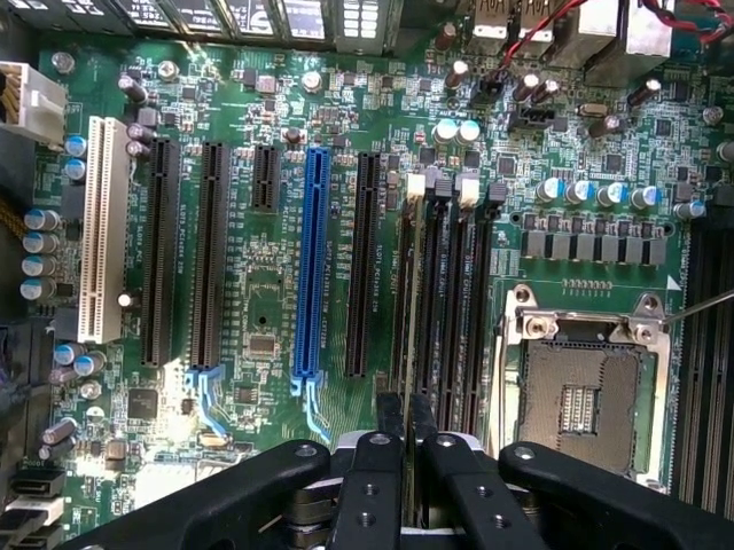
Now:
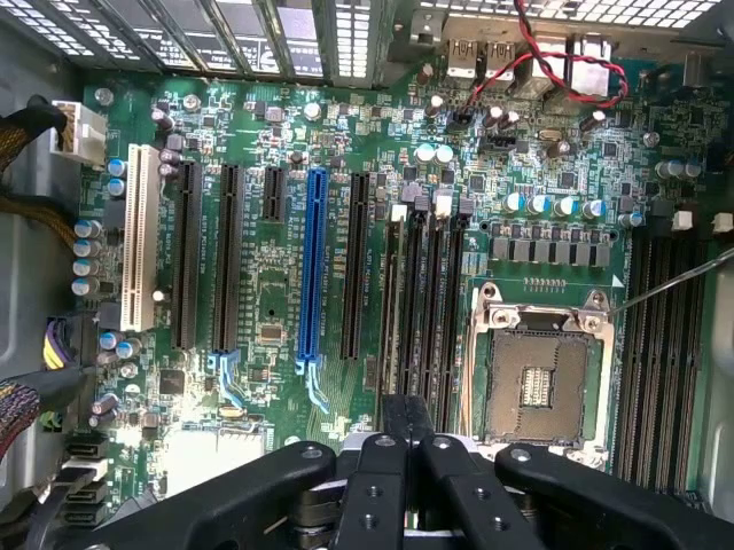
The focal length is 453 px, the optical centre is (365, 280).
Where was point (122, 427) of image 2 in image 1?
[81, 459]
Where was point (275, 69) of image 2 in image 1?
[268, 31]
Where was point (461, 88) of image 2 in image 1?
[488, 55]
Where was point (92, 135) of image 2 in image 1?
[44, 105]
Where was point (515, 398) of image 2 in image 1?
[553, 422]
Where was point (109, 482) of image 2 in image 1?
[65, 526]
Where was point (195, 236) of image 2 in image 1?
[171, 229]
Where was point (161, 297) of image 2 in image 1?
[128, 301]
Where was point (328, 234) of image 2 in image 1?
[330, 227]
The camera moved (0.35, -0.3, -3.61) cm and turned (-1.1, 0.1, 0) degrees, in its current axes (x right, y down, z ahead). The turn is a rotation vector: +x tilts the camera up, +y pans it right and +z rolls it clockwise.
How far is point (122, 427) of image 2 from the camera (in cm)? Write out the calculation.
Same point in image 1: (81, 459)
Lens distortion: small
Corrected for the turn = (81, 459) rotated by (1.1, -0.1, 0) degrees = (82, 449)
Shift in x = 82 − 122 = -40 px
Pixels from centre = 82 − 365 = -283 px
Depth = (focal length × move right − pixels from centre × move ahead) ÷ shift = (453 × 0.35 − (-283) × (-3.61)) ÷ (-40) = (158.55 − 1021.63) ÷ (-40) = -863.08 ÷ (-40) = 21.6 cm
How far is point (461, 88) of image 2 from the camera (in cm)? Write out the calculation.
Same point in image 1: (488, 55)
Lens distortion: small
Corrected for the turn = (488, 55) rotated by (1.1, -0.1, 0) degrees = (488, 44)
Shift in y = 44 − 88 = -44 px
Pixels from centre = 44 − 280 = -236 px
Depth = (focal length × move down − pixels from centre × move ahead) ÷ shift = (453 × (-0.3) − (-236) × (-3.61)) ÷ (-44) = (-135.9 − 851.96) ÷ (-44) = -987.86 ÷ (-44) = 22.5 cm
